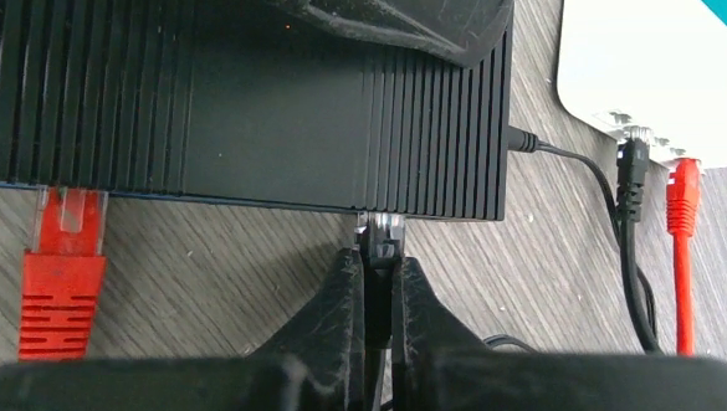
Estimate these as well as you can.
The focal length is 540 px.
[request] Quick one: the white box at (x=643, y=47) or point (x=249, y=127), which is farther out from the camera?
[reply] the white box at (x=643, y=47)
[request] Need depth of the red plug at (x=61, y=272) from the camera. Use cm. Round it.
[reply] 11 centimeters
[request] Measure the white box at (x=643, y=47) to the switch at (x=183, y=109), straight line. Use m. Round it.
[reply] 0.17 meters
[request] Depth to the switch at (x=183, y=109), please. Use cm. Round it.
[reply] 11 centimeters
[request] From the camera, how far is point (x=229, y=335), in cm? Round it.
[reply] 14 centimeters
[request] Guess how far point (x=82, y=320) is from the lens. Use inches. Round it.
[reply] 4 inches
